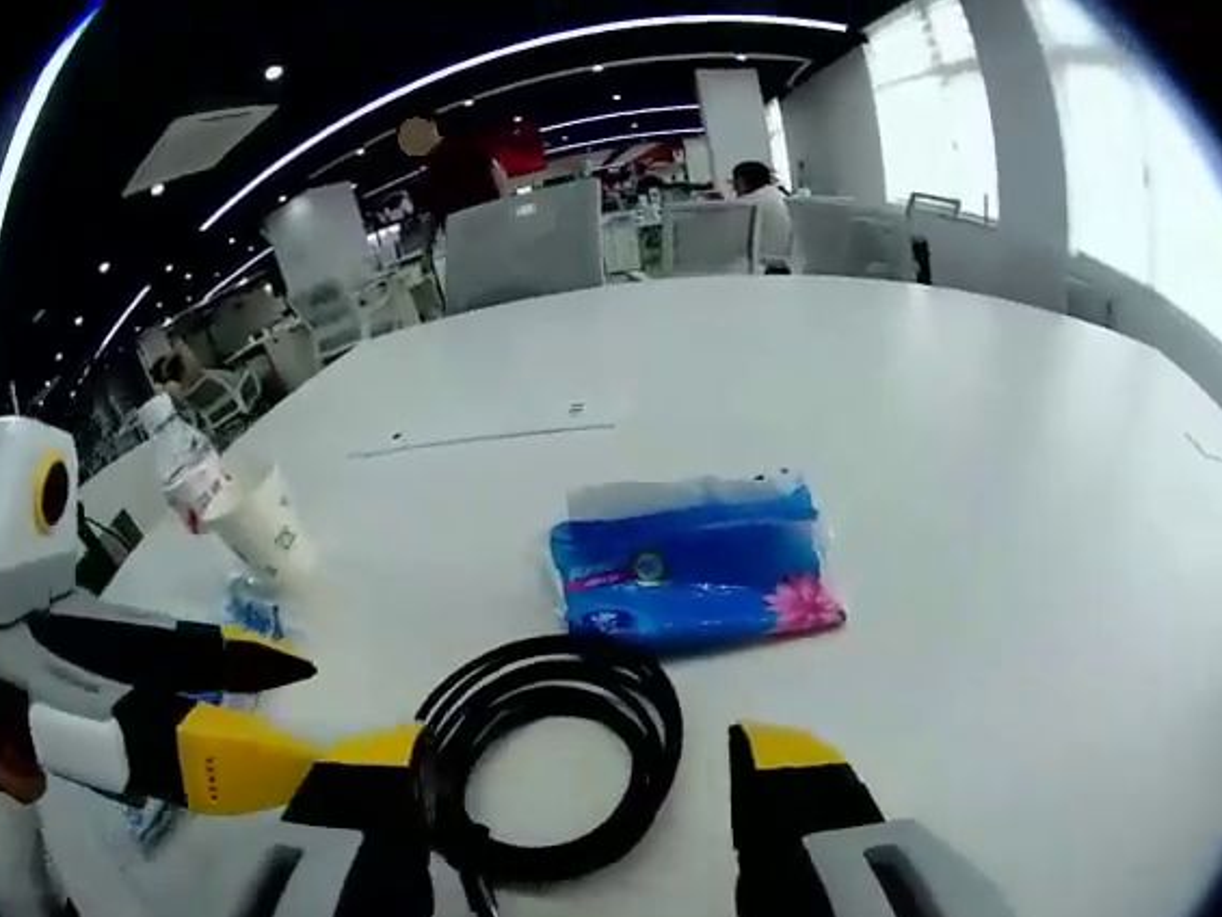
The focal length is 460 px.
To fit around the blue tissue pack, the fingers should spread 3.2 in.
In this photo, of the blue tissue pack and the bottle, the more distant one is the bottle.
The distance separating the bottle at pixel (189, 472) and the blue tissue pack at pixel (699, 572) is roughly 14.7 in.
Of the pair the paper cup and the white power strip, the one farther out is the white power strip.
